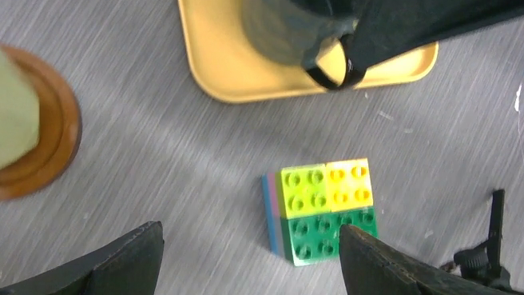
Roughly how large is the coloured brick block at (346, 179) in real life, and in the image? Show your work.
Physical size ≈ 3.3 cm
Opposite edges: (344, 161), (351, 208)
Apparent size = sqrt((351 - 344)^2 + (208 - 161)^2) = 48 px
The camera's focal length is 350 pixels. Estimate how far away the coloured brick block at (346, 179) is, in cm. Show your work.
Depth = focal length * physical size / apparent size = 350 * 3.3 / 48 = 24.1 cm
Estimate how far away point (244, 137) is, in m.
0.28
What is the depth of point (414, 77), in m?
0.30
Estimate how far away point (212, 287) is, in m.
0.27
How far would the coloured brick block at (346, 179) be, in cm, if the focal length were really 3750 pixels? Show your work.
Depth = focal length * physical size / apparent size = 3750 * 3.3 / 48 = 257.8 cm
